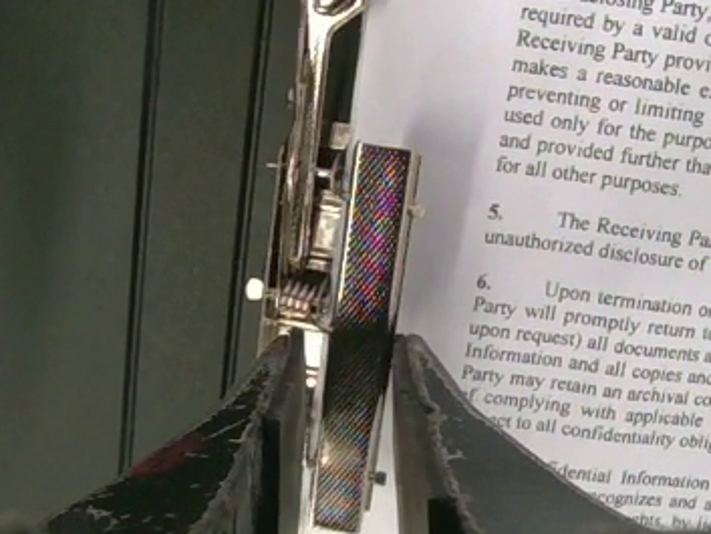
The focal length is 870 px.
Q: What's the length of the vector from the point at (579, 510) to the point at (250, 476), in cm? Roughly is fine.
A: approximately 3cm
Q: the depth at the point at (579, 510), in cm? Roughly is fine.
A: approximately 8cm
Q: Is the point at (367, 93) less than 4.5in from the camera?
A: no
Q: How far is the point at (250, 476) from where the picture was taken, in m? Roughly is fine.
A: approximately 0.09m
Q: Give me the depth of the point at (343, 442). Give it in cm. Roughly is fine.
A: approximately 15cm
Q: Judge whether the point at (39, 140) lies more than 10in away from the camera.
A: no
